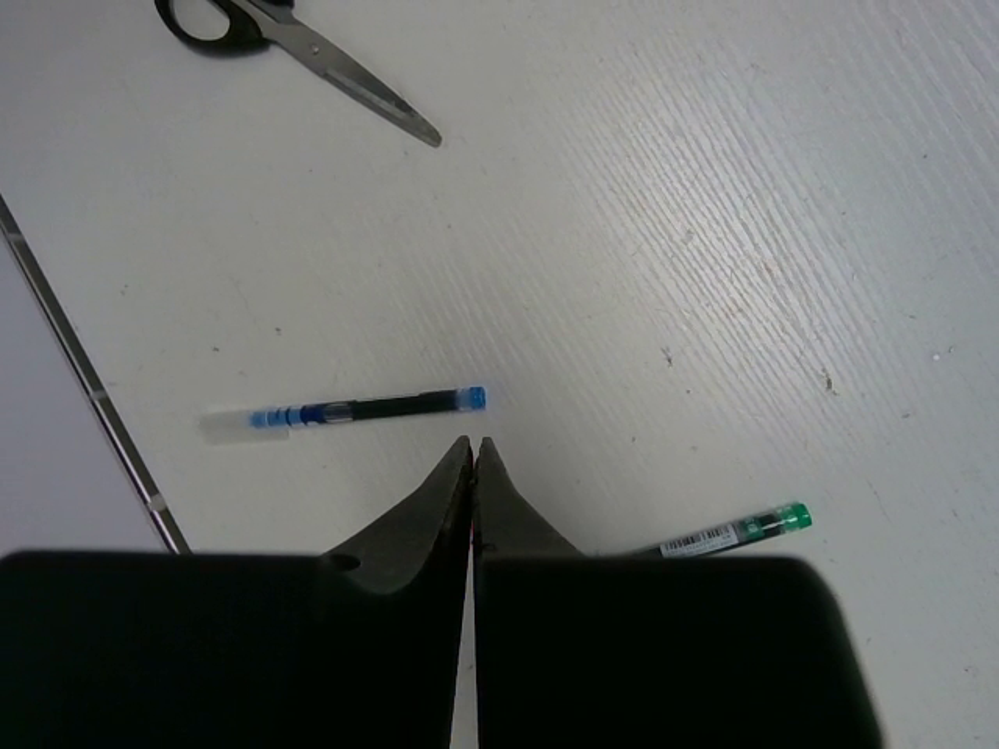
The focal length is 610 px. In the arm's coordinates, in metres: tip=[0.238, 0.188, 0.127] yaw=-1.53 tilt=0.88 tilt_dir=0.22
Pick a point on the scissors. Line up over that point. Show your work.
Scissors: pixel (258, 22)
Spot straight below the gripper: (542, 416)
Offset right in the picture: about -0.130 m
Offset up in the picture: about 0.177 m
Picture right, in the arm's axes = (cos(yaw), sin(yaw)) = (cos(-1.53), sin(-1.53)) = (0.041, -0.999)
Picture up, in the arm's axes = (-sin(yaw), cos(yaw)) = (0.999, 0.041)
Move = offset right * picture right + offset up * picture up = -0.130 * (0.041, -0.999) + 0.177 * (0.999, 0.041) = (0.171, 0.137) m
New position = tip + move = (0.238, 0.188) + (0.171, 0.137) = (0.409, 0.325) m
Length of the move = sqrt(0.171^2 + 0.137^2) = 0.219 m
Lined up before moving (within 0.02 m)? 0.219 >= 0.02, so no
